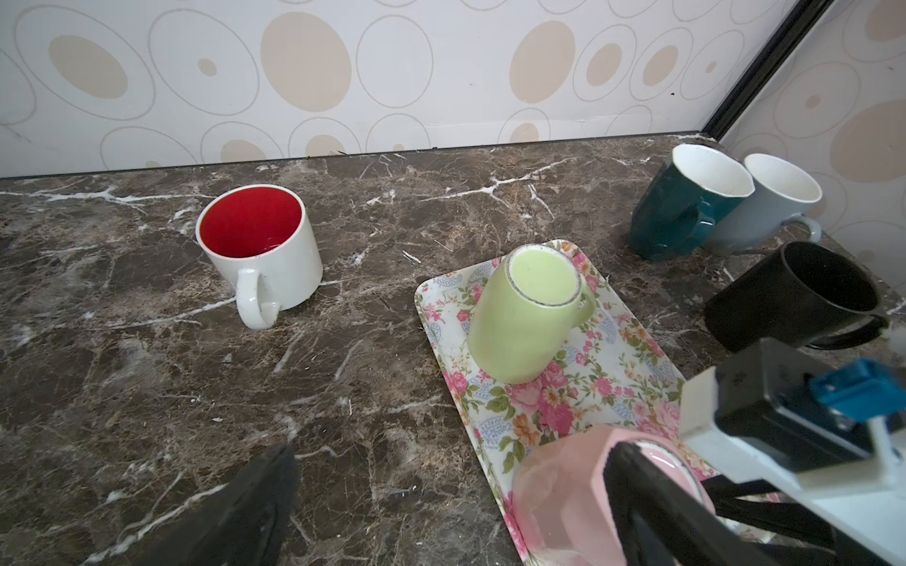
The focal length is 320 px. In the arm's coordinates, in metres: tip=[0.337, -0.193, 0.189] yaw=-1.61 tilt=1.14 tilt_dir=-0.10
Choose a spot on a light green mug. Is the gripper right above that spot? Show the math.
Light green mug: pixel (536, 301)
Spot straight below the gripper: (419, 512)
Error right in the picture ≈ 0.069 m
Error up in the picture ≈ 0.106 m
Picture right, in the arm's axes = (cos(yaw), sin(yaw)) = (cos(-1.61), sin(-1.61)) = (-0.039, -0.999)
Picture up, in the arm's axes = (-sin(yaw), cos(yaw)) = (0.999, -0.039)
Move = error right × picture right + error up × picture up = 0.069 × (-0.039, -0.999) + 0.106 × (0.999, -0.039) = (0.103, -0.073) m
Goal = tip + move = (0.337, -0.193) + (0.103, -0.073) = (0.440, -0.266) m
Distance to move = √(0.103² + (-0.073)²) = 0.126 m
Lined up (within 0.02 m)? 0.126 ≥ 0.02, so no
